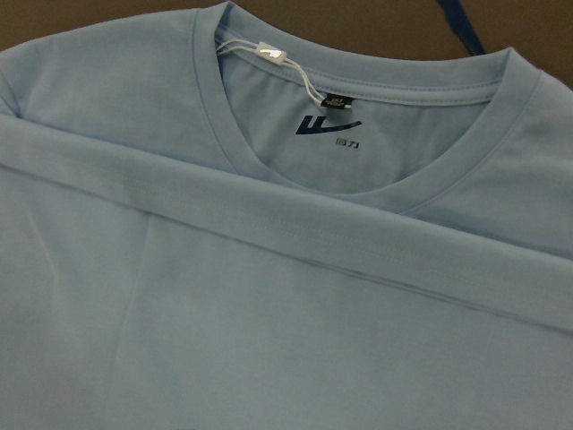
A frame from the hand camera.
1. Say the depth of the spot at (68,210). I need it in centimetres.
29.0 centimetres
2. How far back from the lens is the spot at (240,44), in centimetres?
25.4 centimetres
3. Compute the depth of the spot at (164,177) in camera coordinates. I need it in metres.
0.270 metres
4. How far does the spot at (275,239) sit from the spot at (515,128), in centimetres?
14.9 centimetres
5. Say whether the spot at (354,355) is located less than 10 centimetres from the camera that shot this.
no
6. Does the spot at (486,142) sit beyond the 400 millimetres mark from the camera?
no
